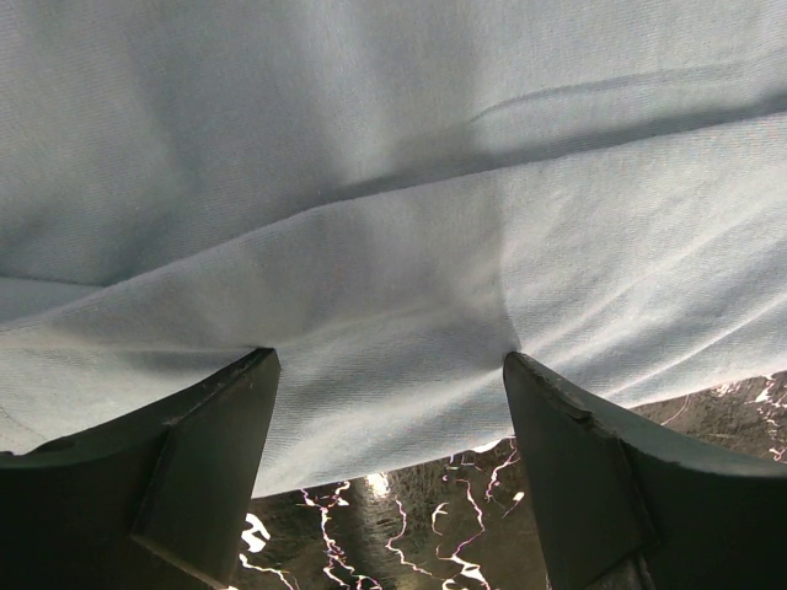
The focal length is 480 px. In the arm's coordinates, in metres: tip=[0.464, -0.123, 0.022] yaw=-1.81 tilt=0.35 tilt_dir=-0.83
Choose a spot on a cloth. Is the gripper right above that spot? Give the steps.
Cloth: pixel (400, 193)
Going straight down, the gripper lands at: (386, 351)
Gap right in the picture ≈ 0.004 m
Gap up in the picture ≈ 0.052 m
Picture right, in the arm's axes = (cos(yaw), sin(yaw)) = (cos(-1.81), sin(-1.81)) = (-0.237, -0.972)
Picture up, in the arm's axes = (-sin(yaw), cos(yaw)) = (0.972, -0.237)
Move = gap right × picture right + gap up × picture up = 0.004 × (-0.237, -0.972) + 0.052 × (0.972, -0.237) = (0.050, -0.016) m
New position = tip + move = (0.464, -0.123) + (0.050, -0.016) = (0.514, -0.139) m
Length of the move = √(0.050² + (-0.016)²) = 0.052 m
Lined up (within 0.02 m)? 0.052 ≥ 0.02, so no
